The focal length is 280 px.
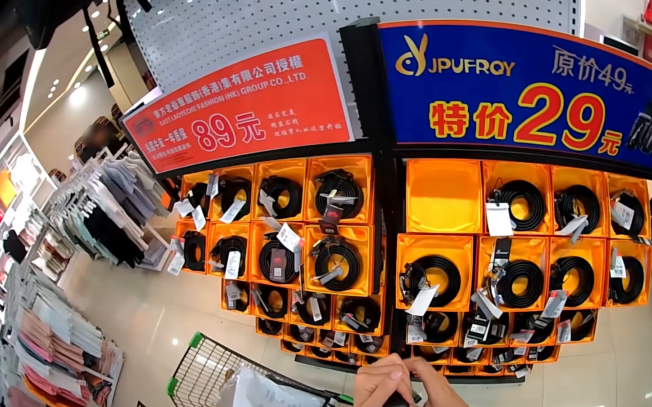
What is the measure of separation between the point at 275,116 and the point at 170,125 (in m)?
0.295

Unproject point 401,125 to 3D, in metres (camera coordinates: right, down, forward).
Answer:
(0.117, -0.129, 0.422)

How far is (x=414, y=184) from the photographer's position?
21.30 inches

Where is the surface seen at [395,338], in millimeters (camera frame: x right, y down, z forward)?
(312, 625, 1139)

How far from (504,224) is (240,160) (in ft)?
1.931

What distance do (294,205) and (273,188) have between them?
0.231 ft

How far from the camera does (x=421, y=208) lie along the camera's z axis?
55.9 centimetres

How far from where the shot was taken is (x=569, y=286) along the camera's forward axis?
15.21 inches

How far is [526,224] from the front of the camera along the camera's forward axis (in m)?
0.427

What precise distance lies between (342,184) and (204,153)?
34.4cm

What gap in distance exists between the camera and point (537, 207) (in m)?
0.430

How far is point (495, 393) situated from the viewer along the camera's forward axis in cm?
106.0

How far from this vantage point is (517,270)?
431mm

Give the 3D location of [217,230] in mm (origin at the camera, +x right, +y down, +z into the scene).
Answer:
(-308, 67, 732)

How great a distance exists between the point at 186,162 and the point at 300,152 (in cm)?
32.4

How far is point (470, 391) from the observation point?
1.107 m

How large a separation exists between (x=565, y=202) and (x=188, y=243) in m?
0.973

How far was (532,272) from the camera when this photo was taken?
414 mm
